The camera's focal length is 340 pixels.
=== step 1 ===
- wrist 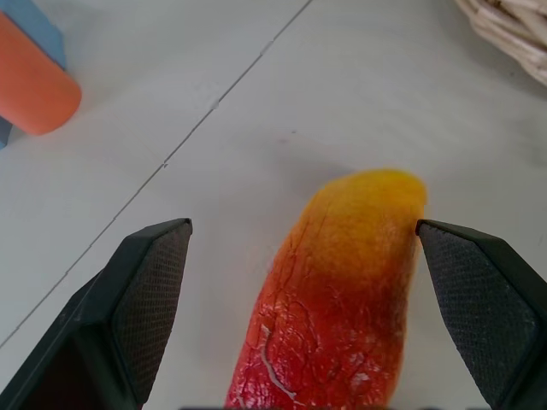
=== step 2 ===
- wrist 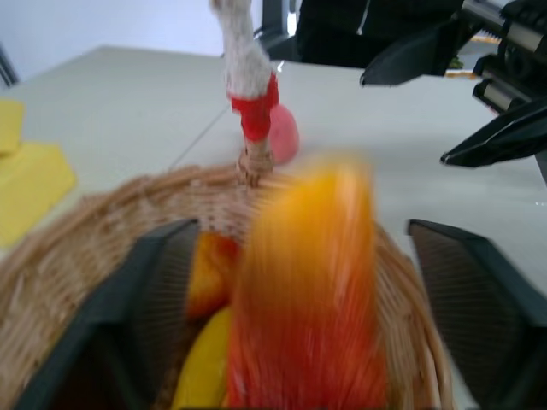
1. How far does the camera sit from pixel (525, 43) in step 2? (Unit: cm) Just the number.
16.6
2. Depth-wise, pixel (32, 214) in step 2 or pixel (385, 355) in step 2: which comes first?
pixel (385, 355) in step 2
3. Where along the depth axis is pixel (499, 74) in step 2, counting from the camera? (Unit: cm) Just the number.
18.9
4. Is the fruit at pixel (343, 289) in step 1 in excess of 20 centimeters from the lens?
No.
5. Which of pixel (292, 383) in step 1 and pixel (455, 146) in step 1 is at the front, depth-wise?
pixel (292, 383) in step 1
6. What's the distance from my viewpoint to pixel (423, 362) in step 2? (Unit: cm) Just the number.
11.8
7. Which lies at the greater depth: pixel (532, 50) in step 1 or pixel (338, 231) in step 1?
pixel (532, 50) in step 1
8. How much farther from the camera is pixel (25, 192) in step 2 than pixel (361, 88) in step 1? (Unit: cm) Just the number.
12.8
